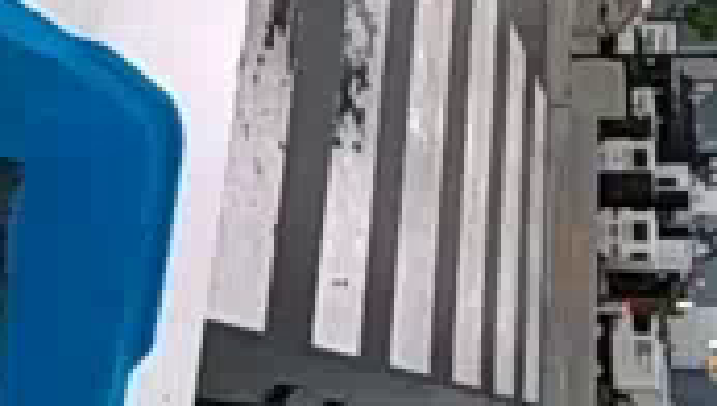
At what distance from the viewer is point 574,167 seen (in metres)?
7.38

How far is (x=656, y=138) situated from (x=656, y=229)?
0.97 metres

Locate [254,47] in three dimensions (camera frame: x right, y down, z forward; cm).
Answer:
(-27.0, -40.6, 231.0)

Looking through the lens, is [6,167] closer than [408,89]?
Yes

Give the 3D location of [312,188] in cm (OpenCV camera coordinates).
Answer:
(-13.7, -4.7, 267.8)

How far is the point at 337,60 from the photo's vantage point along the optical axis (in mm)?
2849

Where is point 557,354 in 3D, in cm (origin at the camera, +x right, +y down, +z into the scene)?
(147.7, 111.4, 691.8)

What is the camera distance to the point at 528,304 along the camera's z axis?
5.97 meters

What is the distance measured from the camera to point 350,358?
2999 millimetres

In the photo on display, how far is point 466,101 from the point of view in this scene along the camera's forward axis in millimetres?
4414

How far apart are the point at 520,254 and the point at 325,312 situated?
3180mm

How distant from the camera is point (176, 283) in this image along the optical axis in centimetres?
57.2

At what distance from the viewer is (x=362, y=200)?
308.7 cm

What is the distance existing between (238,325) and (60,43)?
1.96 meters

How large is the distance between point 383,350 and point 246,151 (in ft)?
4.16

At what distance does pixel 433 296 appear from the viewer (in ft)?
12.83

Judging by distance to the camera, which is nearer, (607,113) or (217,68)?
(217,68)

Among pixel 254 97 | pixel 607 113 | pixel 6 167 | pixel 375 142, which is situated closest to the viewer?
pixel 6 167

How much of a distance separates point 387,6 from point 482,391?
2318 millimetres

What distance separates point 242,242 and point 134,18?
176.6cm

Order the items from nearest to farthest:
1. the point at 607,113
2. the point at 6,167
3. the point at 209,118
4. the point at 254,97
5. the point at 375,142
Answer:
the point at 6,167
the point at 209,118
the point at 254,97
the point at 375,142
the point at 607,113

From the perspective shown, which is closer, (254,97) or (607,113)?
(254,97)

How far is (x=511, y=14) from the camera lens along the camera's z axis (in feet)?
17.92
